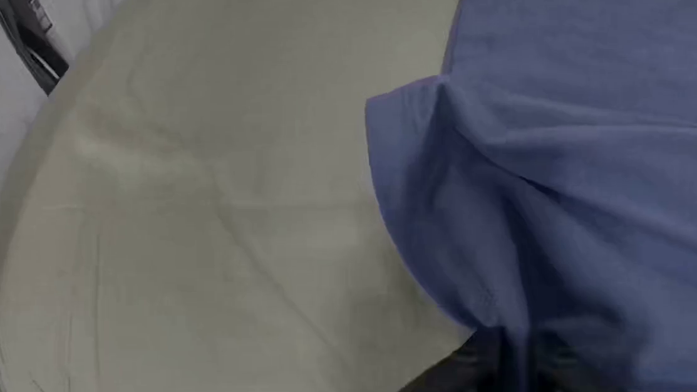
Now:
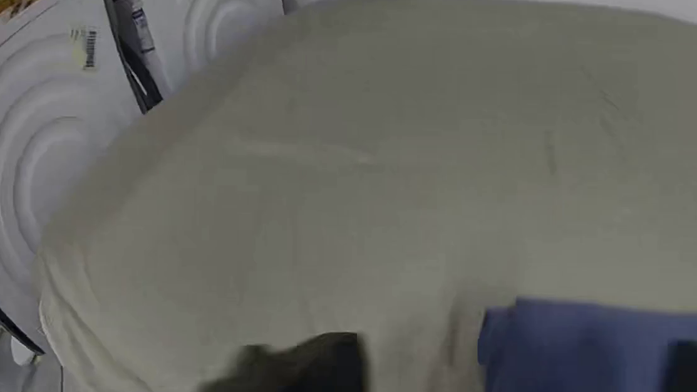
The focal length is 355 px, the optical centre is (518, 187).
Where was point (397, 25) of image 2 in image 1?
out of view
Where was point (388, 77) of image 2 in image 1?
out of view
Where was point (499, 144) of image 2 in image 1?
[366, 69]
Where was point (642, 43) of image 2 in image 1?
out of view
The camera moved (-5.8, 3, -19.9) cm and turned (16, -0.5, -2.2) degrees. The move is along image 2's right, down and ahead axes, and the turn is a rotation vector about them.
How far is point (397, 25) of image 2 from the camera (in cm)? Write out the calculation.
Match in image 1: out of view, so can't triangulate
Depth by eye ≈ 70.8 cm
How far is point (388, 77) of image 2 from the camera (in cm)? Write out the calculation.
Match in image 1: out of view, so can't triangulate
Depth by eye ≈ 49.9 cm
